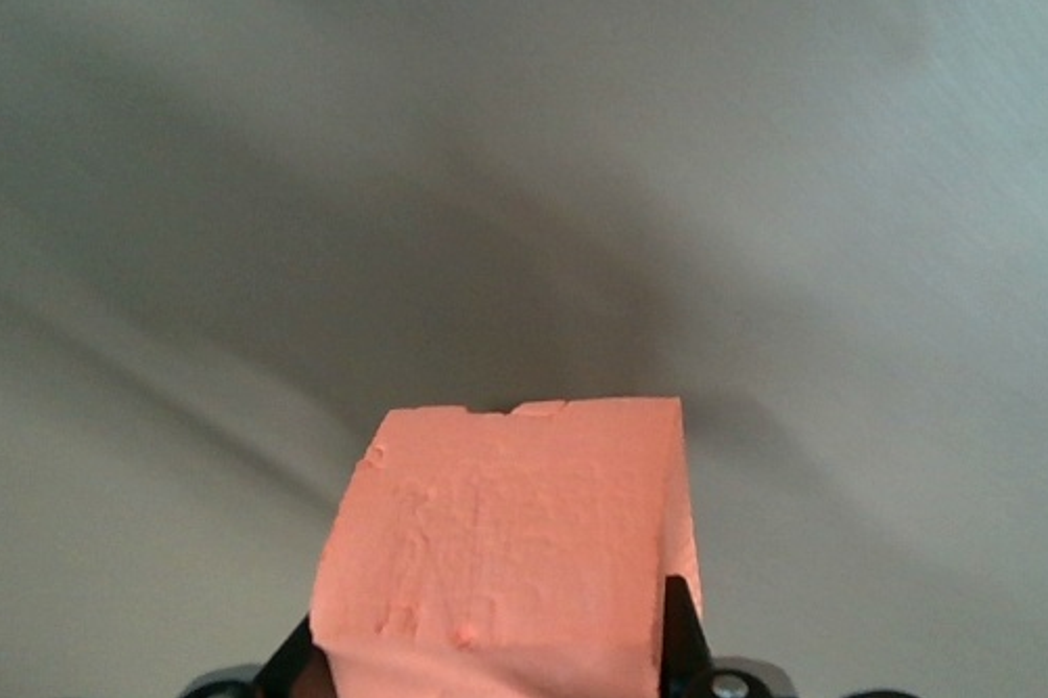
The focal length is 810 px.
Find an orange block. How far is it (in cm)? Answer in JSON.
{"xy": [503, 548], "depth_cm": 13.5}
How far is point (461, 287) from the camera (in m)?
0.20
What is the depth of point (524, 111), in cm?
17.6
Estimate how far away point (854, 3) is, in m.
0.15
